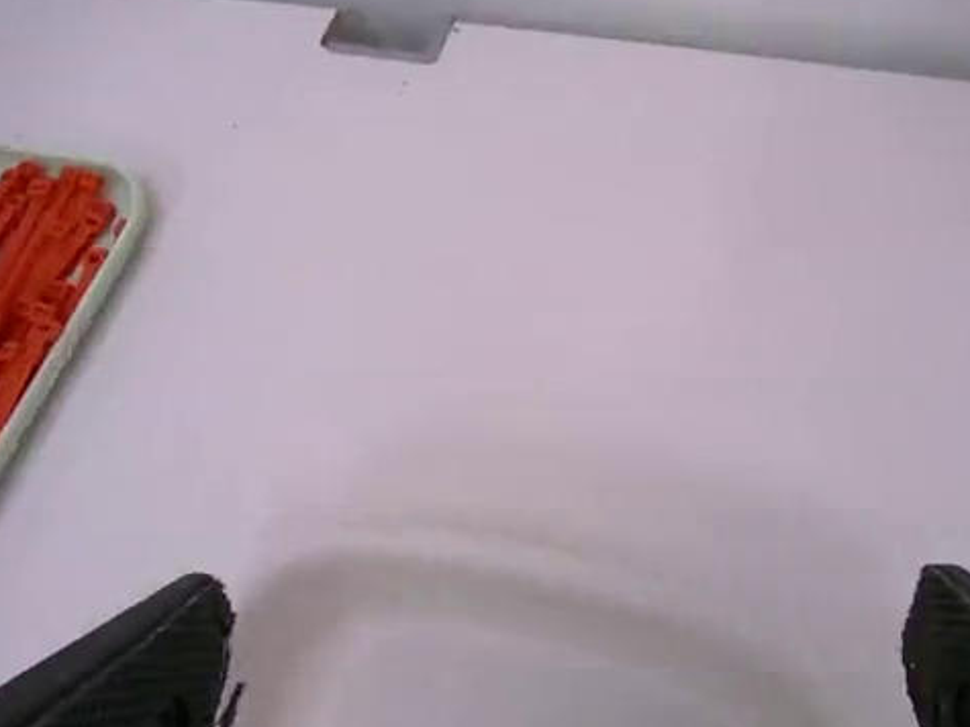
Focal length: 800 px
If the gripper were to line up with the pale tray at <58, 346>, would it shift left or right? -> Should be left.
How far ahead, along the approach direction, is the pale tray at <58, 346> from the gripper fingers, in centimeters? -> 20.8 cm ahead.
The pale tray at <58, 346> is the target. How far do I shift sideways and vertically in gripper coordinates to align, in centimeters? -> It's 20.4 cm to the left and 7.3 cm down.
